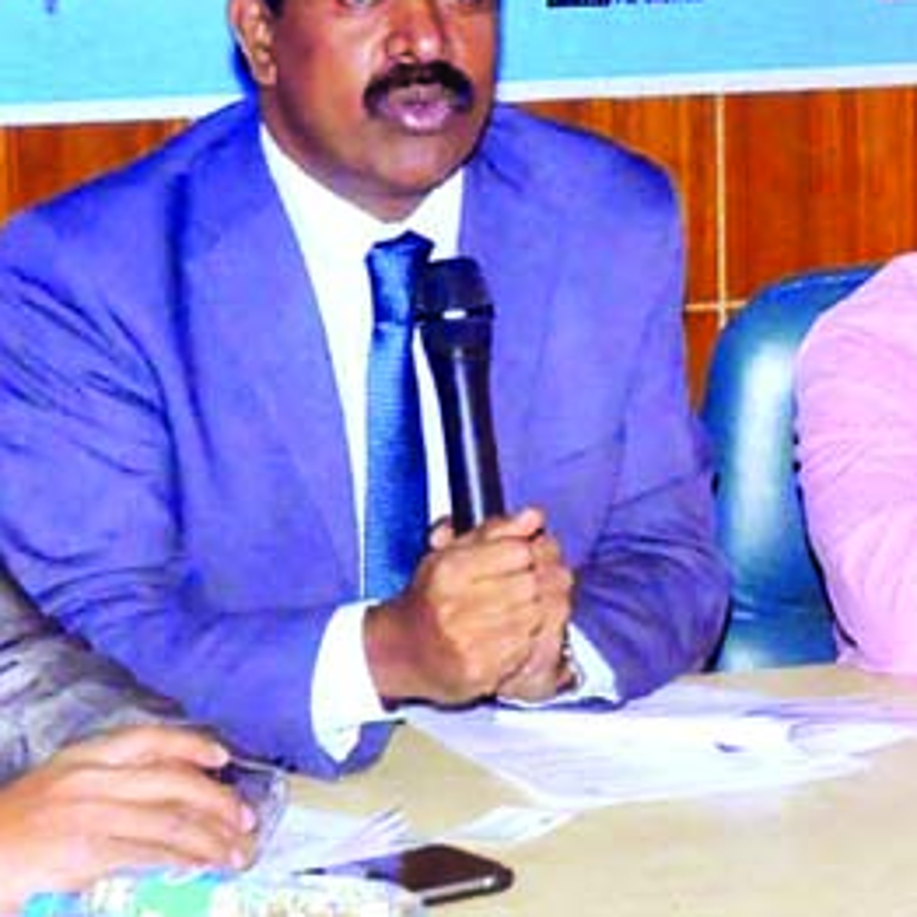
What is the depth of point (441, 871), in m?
2.701
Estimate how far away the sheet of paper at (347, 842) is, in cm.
282.8
